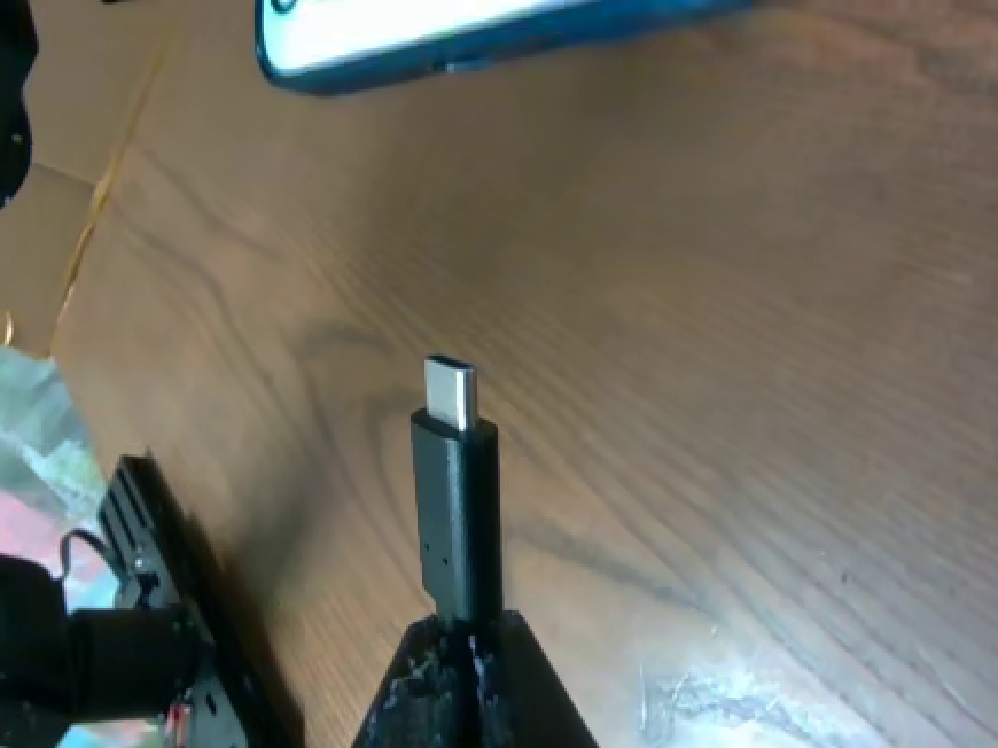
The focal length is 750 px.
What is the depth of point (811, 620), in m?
0.225
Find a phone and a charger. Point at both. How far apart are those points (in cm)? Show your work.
Phone: at (478, 33), depth ≈ 7.5 cm
Charger: at (455, 515), depth ≈ 9.0 cm
Difference in the image plane ≈ 5.1 cm
Depth difference = 9.0 − 7.5 = 1.5 cm
Straight-line distance = √(difference in the image plane² + depth difference²) = √(5.1² + 1.5²) = 5.3 cm
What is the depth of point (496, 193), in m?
0.363
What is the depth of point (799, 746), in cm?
22.0
